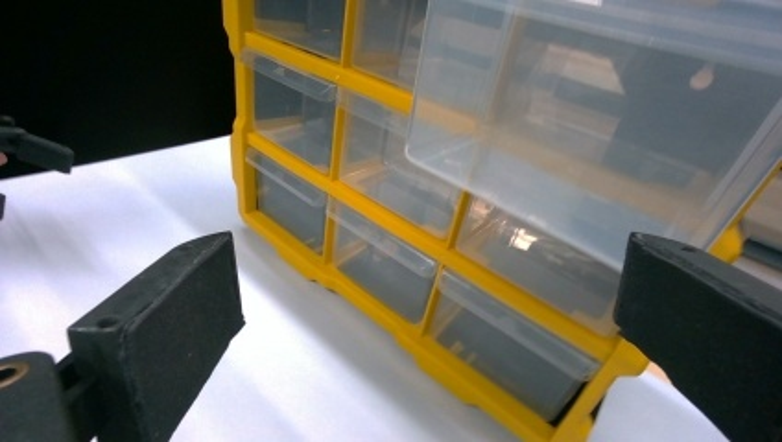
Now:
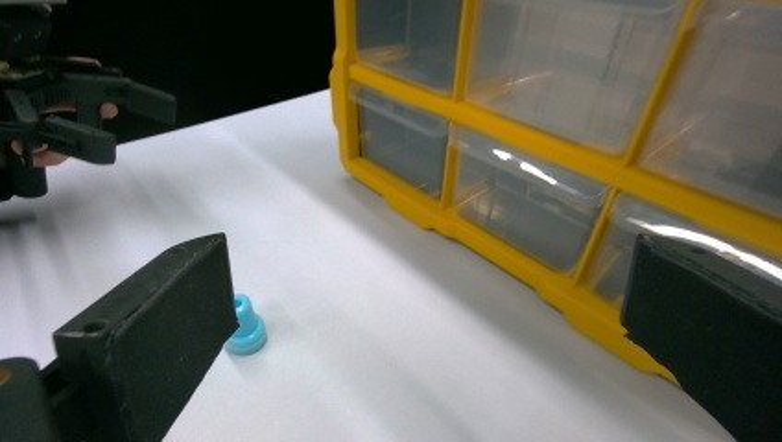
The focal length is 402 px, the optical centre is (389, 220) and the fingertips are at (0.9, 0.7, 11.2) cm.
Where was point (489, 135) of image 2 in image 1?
[357, 211]
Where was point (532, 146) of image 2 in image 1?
[386, 224]
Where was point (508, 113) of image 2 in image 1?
[370, 196]
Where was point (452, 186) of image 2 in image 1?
[331, 246]
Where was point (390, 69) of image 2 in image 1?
[281, 142]
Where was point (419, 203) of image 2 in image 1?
[304, 258]
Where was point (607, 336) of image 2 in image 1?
[443, 375]
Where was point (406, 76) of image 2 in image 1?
[294, 152]
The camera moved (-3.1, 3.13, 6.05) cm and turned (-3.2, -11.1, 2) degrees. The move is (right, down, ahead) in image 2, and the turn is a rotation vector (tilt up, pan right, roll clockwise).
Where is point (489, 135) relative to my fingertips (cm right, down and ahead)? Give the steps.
In image 1: (357, 211)
Lens distortion: small
Corrected for the turn = (357, 211) rotated by (3.2, 11.1, -2) degrees = (434, 188)
Parallax in x = 434 − 489 = -55 px
Pixels from centre = 434 − 389 = 45 px
Depth = (focal length × move right − pixels from centre × move ahead) ÷ parallax = (402 × (-3.1) − 45 × 6.05) ÷ (-55) = (-1246.2 − 272.25) ÷ (-55) = -1518.45 ÷ (-55) = 27.6 cm
Right of the camera = (x − centre x) × depth ÷ focal length = (489 − 389) × 27.6 ÷ 402 = 6.9 cm
Down from the camera = (y − centre y) × depth ÷ focal length = (135 − 220) × 27.6 ÷ 402 = -5.8 cm
Offset = (right, down, depth) − fingertips = (6.9, -5.8, 27.6) − (0.9, 0.7, 11.2) = (6.0, -6.5, 16.4) cm
Between the fingers? no
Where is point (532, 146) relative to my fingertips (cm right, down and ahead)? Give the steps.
In image 1: (386, 224)
Lens distortion: small
Corrected for the turn = (386, 224) rotated by (3.2, 11.1, -2) degrees = (465, 200)
Parallax in x = 465 − 532 = -67 px
Pixels from centre = 465 − 389 = 76 px
Depth = (focal length × move right − pixels from centre × move ahead) ÷ parallax = (402 × (-3.1) − 76 × 6.05) ÷ (-67) = (-1246.2 − 459.8) ÷ (-67) = -1706 ÷ (-67) = 25.5 cm
Right of the camera = (x − centre x) × depth ÷ focal length = (532 − 389) × 25.5 ÷ 402 = 9.1 cm
Down from the camera = (y − centre y) × depth ÷ focal length = (146 − 220) × 25.5 ÷ 402 = -4.7 cm
Offset = (right, down, depth) − fingertips = (9.1, -4.7, 25.5) − (0.9, 0.7, 11.2) = (8.2, -5.4, 14.3) cm
Between the fingers? no
